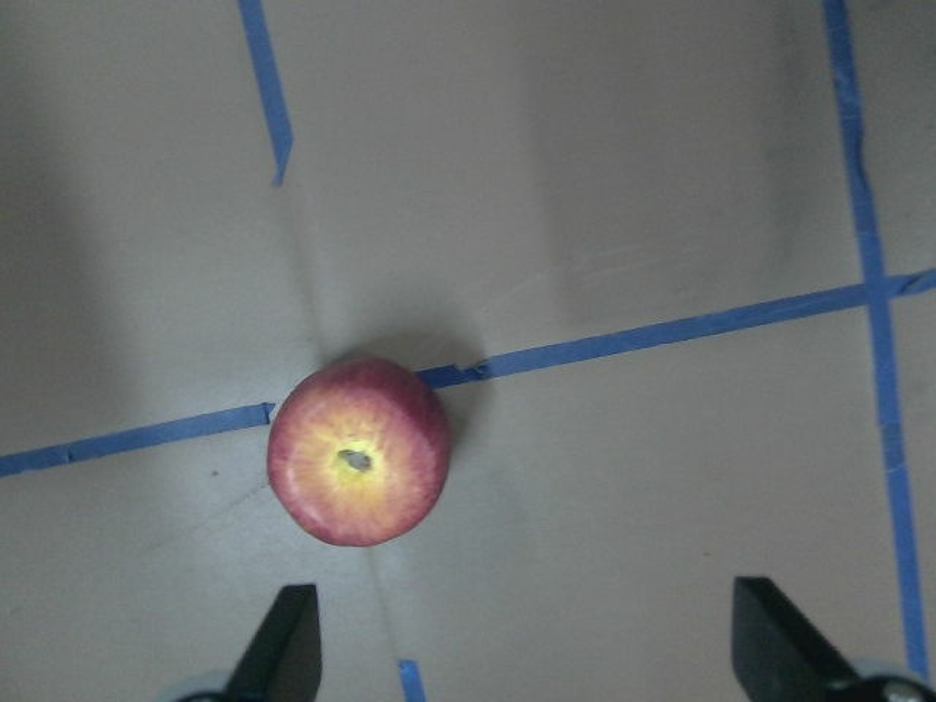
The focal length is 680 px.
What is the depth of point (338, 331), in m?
0.309
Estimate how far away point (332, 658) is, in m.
0.336
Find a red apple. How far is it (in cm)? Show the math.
Pixel: (359, 449)
Edges: (359, 360), (359, 544)
Apparent size = 544 − 360 = 184 px
Real size ≈ 7.0 cm
Depth = focal length × real size ÷ apparent size = 680 × 7.0 ÷ 184 = 25.9 cm
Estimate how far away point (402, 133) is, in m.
0.294
